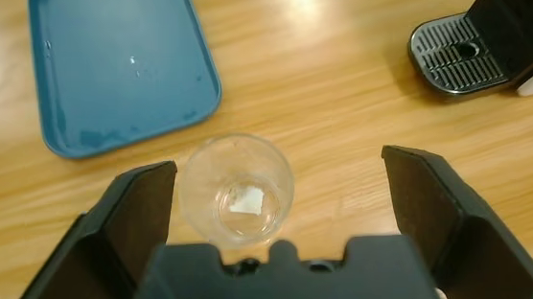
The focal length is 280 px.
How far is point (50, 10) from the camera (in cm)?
31.0
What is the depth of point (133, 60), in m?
0.29
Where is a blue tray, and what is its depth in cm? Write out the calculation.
Position in the image: (127, 74)
Edge pixels: (35, 75), (198, 25)
Span in pixels = sqrt((198 - 35)^2 + (75 - 25)^2) = 170 px
Actual span ≈ 17.0 cm
Distance from the camera = focal length * actual span / span in pixels = 280 * 17.0 / 170 = 28.0 cm
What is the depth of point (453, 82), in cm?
26.0
